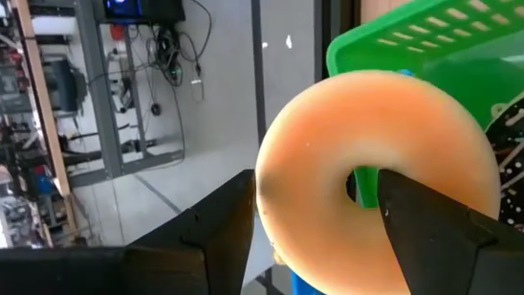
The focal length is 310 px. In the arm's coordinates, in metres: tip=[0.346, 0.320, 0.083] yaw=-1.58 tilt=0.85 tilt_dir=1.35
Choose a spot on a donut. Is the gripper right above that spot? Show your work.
Donut: at (373, 118)
Spot straight below the gripper: (316, 180)
Gap right in the picture ≈ 0.015 m
Gap up in the picture ≈ 0.022 m
Picture right, in the arm's axes = (cos(yaw), sin(yaw)) = (cos(-1.58), sin(-1.58)) = (-0.009, -1.000)
Picture up, in the arm's axes = (-sin(yaw), cos(yaw)) = (1.000, -0.009)
Move = gap right × picture right + gap up × picture up = 0.015 × (-0.009, -1.000) + 0.022 × (1.000, -0.009) = (0.022, -0.015) m
New position = tip + move = (0.346, 0.320) + (0.022, -0.015) = (0.368, 0.305) m
Length of the move = √(0.022² + (-0.015)²) = 0.027 m
Lined up (within 0.02 m)? 0.027 ≥ 0.02, so no
